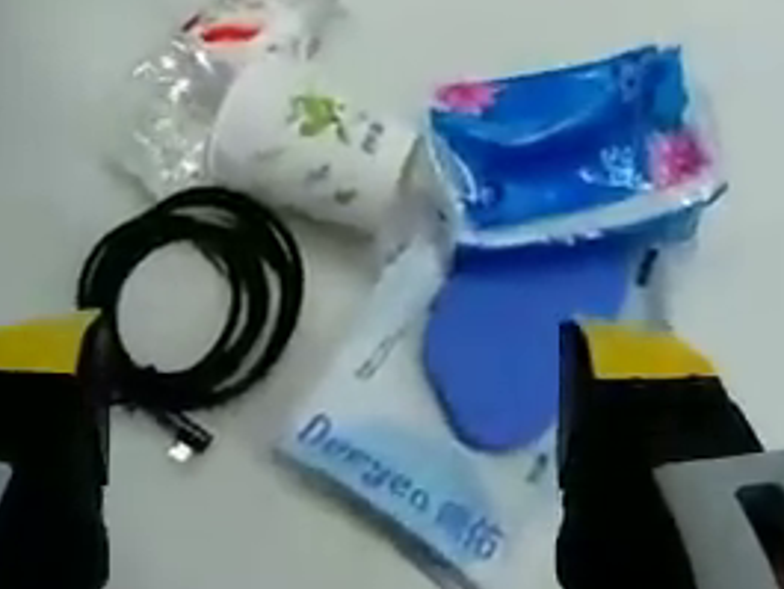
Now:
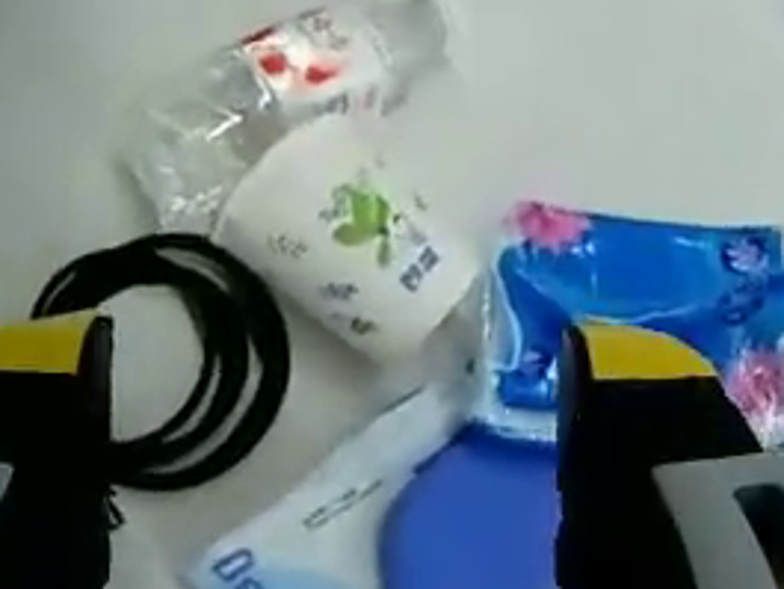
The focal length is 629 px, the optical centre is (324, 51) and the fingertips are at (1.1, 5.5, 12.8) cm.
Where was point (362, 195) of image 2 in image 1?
[310, 99]
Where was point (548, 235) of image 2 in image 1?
[469, 101]
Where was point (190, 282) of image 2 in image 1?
[201, 232]
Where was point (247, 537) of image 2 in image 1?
[317, 403]
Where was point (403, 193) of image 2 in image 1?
[343, 91]
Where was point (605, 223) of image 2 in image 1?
[512, 82]
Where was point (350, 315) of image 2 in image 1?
[332, 191]
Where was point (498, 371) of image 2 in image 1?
[462, 199]
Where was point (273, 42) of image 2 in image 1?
[202, 24]
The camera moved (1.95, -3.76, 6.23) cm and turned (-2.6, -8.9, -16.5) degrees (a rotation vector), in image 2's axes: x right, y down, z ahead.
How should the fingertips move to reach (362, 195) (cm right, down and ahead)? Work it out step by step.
Match in image 1: (310, 99)
Lens distortion: small
Without the rotation = (310, 99) rotated by (2.6, 8.9, 16.5) degrees = (398, 79)
Disparity in y = 79 - 195 = -116 px
Pixels from centre = 79 - 51 = 28 px
Depth = (focal length * move down - pixels from centre * move ahead) / disparity = (629 * (-3.76) - 28 * 6.23) / (-116) = (-2365.04 - 174.44) / (-116) = -2539.48 / (-116) = 21.9 cm
Right of the camera = (x - centre x) * depth / focal length = (362 - 324) * 21.9 / 629 = 1.3 cm
Down from the camera = (y - centre y) * depth / focal length = (195 - 51) * 21.9 / 629 = 5.0 cm
From the fingertips = (right, down, depth) - fingertips = (1.3, 5.0, 21.9) - (1.1, 5.5, 12.8) = (0.2, -0.5, 9.1) cm
If I closed now, would that point be between the fingertips? no
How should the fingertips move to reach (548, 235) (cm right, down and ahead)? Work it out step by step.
Match in image 1: (469, 101)
Lens distortion: too large to triangulate
Estimated depth: about 24.5 cm
Right of the camera: about 9.4 cm
Down from the camera: about 7.7 cm
From the fingertips = (right, down, depth) - fingertips = (9.4, 7.7, 24.5) - (1.1, 5.5, 12.8) = (8.3, 2.2, 11.7) cm
If I closed now, would that point be between the fingertips? no
